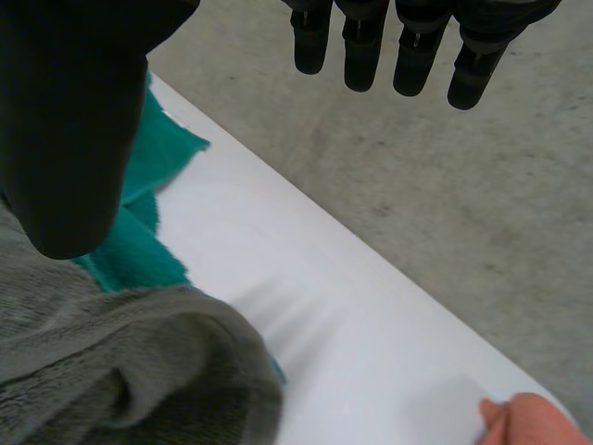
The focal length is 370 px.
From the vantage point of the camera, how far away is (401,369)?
410 millimetres

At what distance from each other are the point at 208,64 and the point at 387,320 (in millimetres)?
645

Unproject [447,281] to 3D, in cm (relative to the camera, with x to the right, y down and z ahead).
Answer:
(27.7, 11.1, 65.2)

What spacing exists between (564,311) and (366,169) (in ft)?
1.311

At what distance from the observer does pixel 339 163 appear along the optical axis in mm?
704

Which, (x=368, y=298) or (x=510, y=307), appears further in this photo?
(x=510, y=307)

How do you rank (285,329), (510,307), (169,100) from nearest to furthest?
(285,329) < (510,307) < (169,100)

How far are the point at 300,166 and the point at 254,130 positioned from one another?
0.130 m

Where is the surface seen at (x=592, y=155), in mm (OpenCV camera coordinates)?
(444, -95, 536)

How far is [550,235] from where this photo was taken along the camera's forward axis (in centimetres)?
57.4

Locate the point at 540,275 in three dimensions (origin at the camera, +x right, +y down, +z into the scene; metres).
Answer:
(0.402, 0.092, 0.588)

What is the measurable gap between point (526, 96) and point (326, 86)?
13.06 inches

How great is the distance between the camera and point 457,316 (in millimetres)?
653

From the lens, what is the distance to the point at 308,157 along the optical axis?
0.730 m

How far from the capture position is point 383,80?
2.115 feet

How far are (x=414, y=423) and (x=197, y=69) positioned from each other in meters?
0.774

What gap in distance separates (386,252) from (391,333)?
0.243 m

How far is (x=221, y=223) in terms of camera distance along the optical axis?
0.484 meters

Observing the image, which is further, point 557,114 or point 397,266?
point 397,266

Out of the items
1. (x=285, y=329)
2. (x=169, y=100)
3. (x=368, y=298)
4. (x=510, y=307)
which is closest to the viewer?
(x=285, y=329)

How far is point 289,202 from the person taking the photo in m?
0.665

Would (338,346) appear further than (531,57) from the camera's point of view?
No

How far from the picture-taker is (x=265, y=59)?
0.736 metres
